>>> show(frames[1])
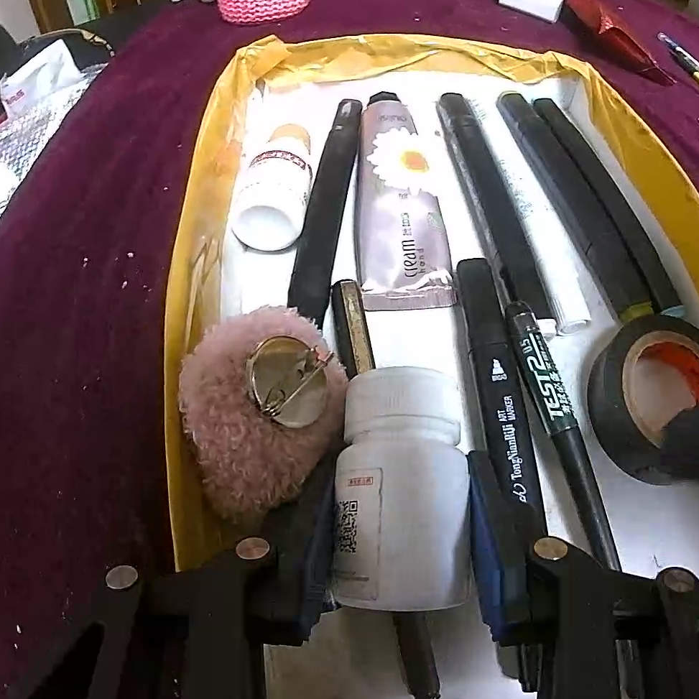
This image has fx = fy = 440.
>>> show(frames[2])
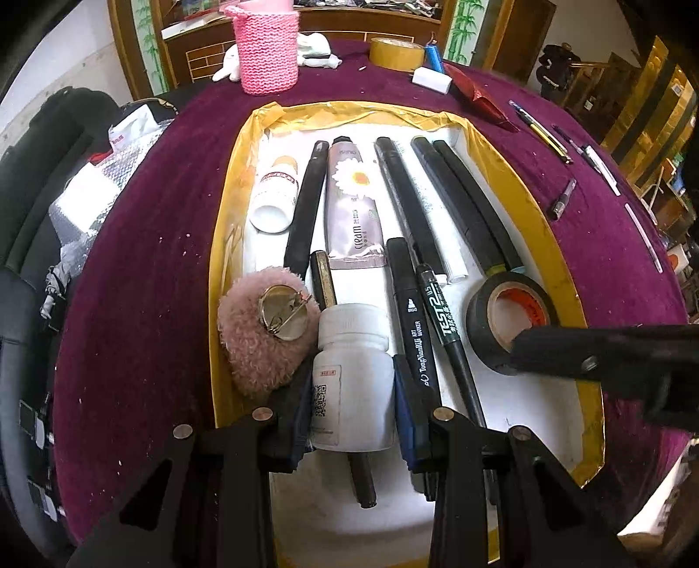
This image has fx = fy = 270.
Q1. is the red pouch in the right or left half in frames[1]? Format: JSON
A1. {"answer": "right"}

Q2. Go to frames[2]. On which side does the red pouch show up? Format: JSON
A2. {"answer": "right"}

